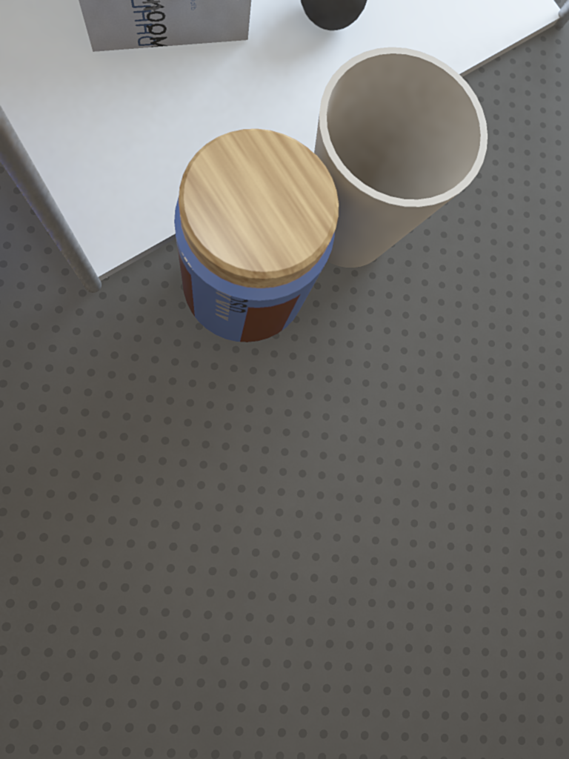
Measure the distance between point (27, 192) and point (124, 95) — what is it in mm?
151

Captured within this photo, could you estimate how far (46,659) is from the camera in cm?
26.0

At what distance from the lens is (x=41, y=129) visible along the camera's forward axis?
0.296m

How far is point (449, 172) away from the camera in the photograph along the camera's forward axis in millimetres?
251

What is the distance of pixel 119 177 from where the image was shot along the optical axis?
0.298 metres

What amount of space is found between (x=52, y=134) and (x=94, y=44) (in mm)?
56

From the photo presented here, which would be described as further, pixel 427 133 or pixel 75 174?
pixel 75 174

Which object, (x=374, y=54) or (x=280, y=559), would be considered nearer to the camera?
(x=374, y=54)

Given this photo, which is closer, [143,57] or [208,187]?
[208,187]

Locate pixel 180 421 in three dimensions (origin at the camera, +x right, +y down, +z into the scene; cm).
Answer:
(-5.4, 2.2, 28.7)

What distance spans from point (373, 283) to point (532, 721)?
24.7 centimetres

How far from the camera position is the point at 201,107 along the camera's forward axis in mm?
311

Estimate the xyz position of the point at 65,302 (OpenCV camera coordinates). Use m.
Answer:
(-0.115, -0.041, 0.289)

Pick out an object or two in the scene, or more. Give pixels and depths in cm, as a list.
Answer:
- jar (253, 231): 20.4 cm

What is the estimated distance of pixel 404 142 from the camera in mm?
274

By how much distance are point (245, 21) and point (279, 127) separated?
59mm

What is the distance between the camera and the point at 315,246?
8.14 inches

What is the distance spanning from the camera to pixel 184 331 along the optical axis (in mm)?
295
